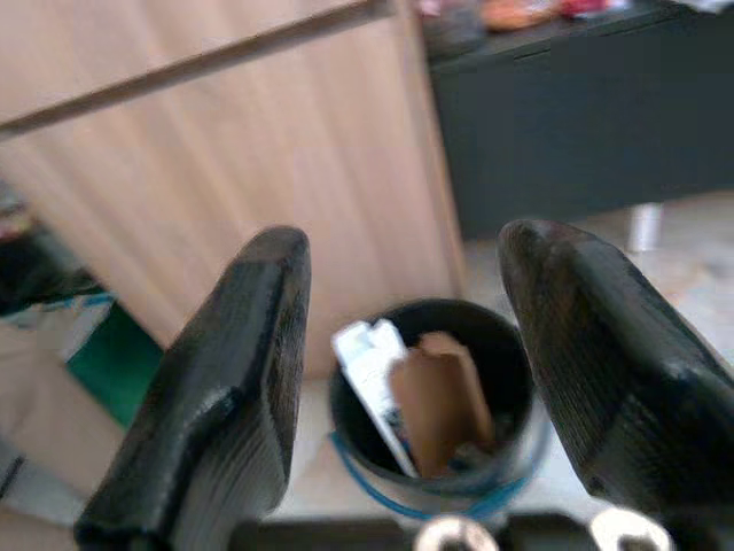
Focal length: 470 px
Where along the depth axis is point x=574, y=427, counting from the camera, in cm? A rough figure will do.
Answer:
7 cm
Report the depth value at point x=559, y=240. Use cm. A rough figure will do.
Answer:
8 cm
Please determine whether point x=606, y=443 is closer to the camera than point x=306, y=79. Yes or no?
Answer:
yes
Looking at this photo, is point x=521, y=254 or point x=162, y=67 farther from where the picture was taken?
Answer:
point x=162, y=67
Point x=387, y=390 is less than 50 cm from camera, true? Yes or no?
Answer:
no
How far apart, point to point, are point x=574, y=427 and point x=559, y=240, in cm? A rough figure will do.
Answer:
3 cm
